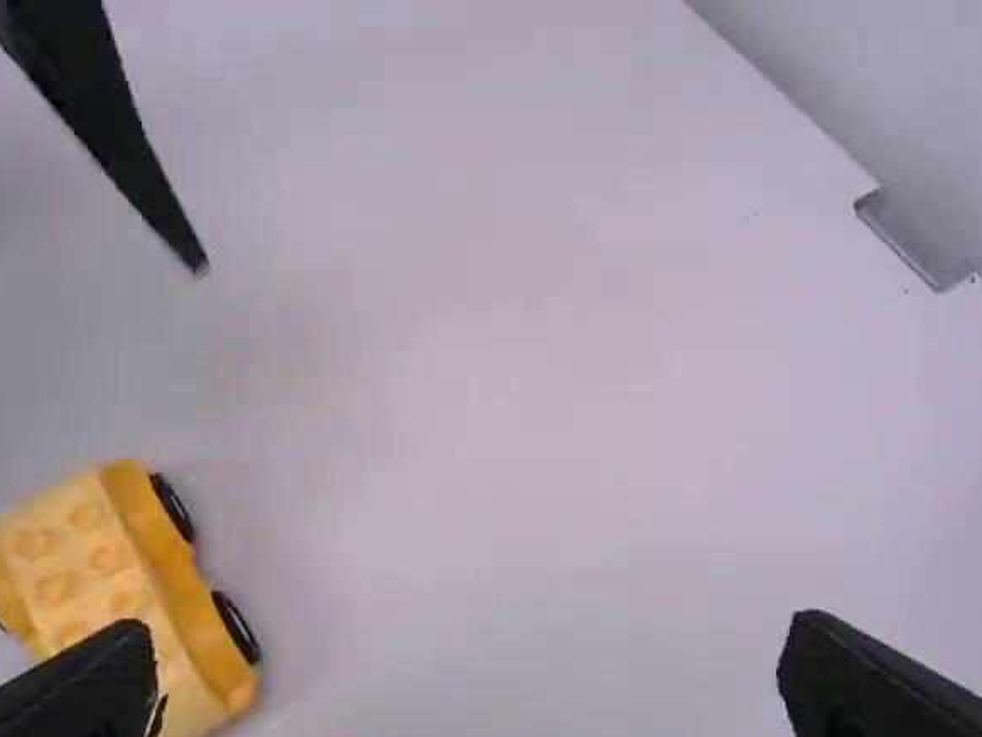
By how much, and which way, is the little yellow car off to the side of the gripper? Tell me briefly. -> 11.2 cm left, roughly.
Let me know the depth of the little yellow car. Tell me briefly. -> The camera is 19.6 cm from the little yellow car.
